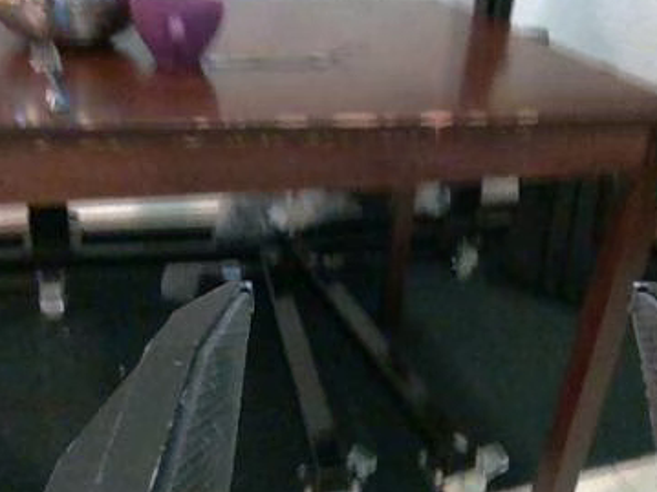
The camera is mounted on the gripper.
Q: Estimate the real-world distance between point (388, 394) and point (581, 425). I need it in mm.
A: 426 mm.
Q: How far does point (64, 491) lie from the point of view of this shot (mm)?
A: 74 mm.
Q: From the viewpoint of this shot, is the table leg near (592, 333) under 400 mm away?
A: No.
